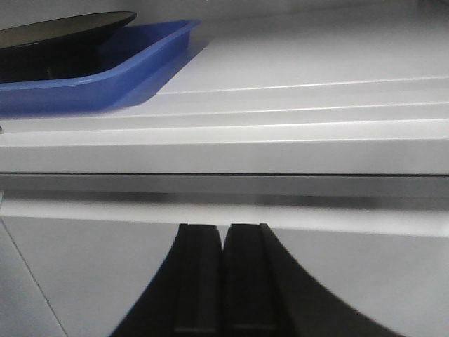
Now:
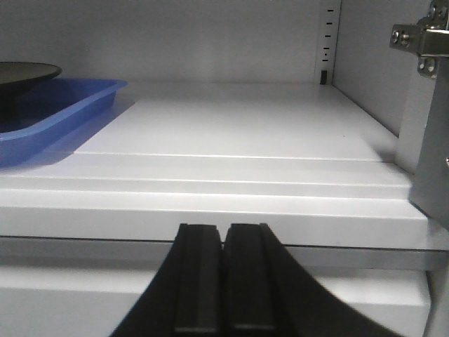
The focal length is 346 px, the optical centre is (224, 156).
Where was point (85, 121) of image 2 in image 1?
[163, 64]
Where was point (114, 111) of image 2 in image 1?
[189, 53]
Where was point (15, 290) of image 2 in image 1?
[116, 223]
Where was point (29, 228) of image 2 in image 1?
[122, 165]
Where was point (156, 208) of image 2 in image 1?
[240, 140]
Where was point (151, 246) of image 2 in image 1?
[238, 180]
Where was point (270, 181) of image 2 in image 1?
[367, 107]
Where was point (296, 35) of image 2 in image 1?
out of view
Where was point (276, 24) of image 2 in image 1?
out of view
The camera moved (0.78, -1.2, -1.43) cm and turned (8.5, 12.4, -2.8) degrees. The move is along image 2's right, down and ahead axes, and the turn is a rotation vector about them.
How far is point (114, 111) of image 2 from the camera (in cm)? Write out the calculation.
In image 1: (189, 53)
Lens distortion: small
With the camera's turn undone = (189, 53) rotated by (-8.5, -12.4, 2.8) degrees = (117, 100)
Shift in y = 100 - 111 = -11 px
Pixels from centre = 100 - 156 = -56 px
Depth = (focal length * move down - pixels from centre * move ahead) / shift = (346 * (-1.2) - (-56) * (-1.43)) / (-11) = (-415.2 - 80.08) / (-11) = -495.28 / (-11) = 45.0 cm
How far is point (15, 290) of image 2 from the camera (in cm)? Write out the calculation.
In image 1: (116, 223)
Lens distortion: small
With the camera's turn undone = (116, 223) rotated by (-8.5, -12.4, 2.8) degrees = (14, 280)
Shift in y = 280 - 290 = -10 px
Pixels from centre = 280 - 156 = 124 px
Depth = (focal length * move down - pixels from centre * move ahead) / shift = (346 * (-1.2) - 124 * (-1.43)) / (-10) = (-415.2 - (-177.32)) / (-10) = -237.88 / (-10) = 23.8 cm
